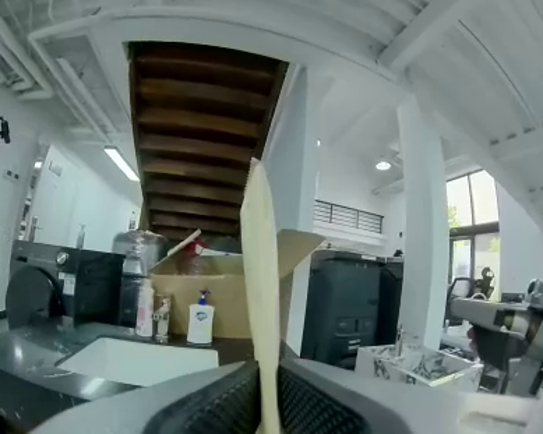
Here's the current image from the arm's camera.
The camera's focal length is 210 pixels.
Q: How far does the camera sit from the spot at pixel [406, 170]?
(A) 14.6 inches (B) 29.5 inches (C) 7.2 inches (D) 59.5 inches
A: (D)
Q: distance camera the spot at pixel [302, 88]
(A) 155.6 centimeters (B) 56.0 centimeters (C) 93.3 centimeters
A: (A)
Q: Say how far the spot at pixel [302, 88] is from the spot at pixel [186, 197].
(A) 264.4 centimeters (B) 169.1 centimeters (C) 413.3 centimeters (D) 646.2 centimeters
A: (B)
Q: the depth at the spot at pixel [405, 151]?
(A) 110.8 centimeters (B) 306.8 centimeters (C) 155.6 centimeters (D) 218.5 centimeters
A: (C)
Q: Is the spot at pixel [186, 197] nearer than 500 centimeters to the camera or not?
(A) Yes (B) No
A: (A)
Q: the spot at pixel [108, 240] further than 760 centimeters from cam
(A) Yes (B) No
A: (B)
